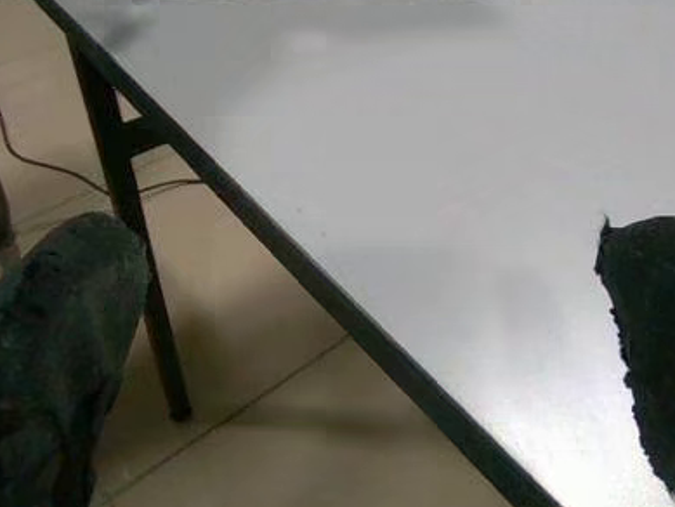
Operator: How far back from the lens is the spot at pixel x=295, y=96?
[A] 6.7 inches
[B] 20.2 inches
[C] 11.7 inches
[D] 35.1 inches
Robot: C
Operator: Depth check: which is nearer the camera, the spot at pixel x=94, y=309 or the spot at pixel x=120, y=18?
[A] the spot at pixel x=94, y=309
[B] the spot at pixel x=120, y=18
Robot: A
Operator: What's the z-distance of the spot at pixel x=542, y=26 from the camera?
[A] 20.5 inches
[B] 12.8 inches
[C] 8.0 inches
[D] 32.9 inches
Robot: B
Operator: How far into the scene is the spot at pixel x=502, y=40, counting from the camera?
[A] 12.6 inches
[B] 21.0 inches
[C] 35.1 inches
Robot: A
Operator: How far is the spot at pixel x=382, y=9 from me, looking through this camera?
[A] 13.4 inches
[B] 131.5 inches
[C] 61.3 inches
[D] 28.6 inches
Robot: A
